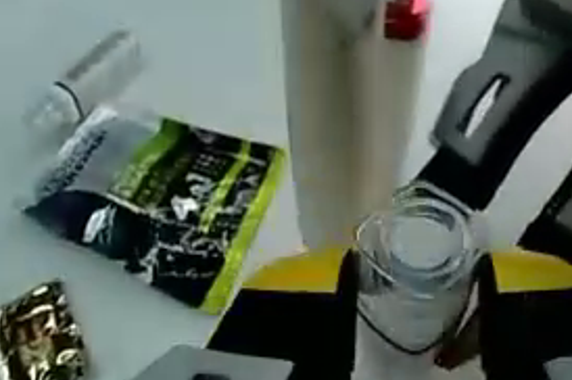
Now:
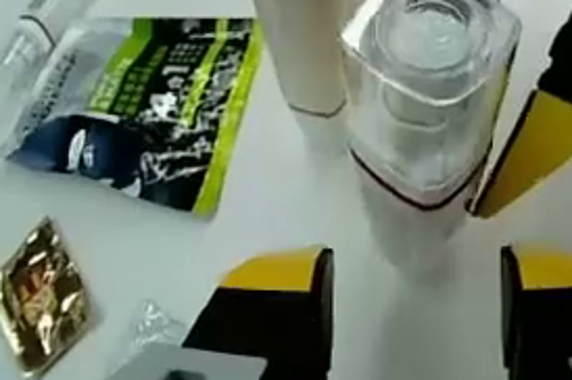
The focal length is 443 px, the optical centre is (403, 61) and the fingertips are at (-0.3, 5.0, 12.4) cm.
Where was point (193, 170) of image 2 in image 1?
[203, 274]
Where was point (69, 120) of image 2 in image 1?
[90, 196]
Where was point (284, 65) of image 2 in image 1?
[307, 215]
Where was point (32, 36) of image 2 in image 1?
[62, 105]
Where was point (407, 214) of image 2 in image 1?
[393, 354]
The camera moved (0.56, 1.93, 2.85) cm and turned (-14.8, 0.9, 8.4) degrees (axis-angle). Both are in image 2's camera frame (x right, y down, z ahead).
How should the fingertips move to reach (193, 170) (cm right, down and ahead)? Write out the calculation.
Match in image 1: (203, 274)
Lens distortion: too large to triangulate
Depth ≈ 18.4 cm
Right of the camera ≈ -9.8 cm
Down from the camera ≈ 5.0 cm
From the fingertips = (right, down, depth) − fingertips = (-9.8, 5.0, 18.4) − (-0.3, 5.0, 12.4) = (-9.5, 0.0, 6.0) cm
Would the fingertips close on that exact spot? no
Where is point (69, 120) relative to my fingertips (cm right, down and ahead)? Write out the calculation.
Match in image 1: (90, 196)
Lens distortion: too large to triangulate
Depth ≈ 19.5 cm
Right of the camera ≈ -18.8 cm
Down from the camera ≈ 3.3 cm
From the fingertips = (right, down, depth) − fingertips = (-18.8, 3.3, 19.5) − (-0.3, 5.0, 12.4) = (-18.5, -1.7, 7.1) cm
Would the fingertips close on that exact spot? no
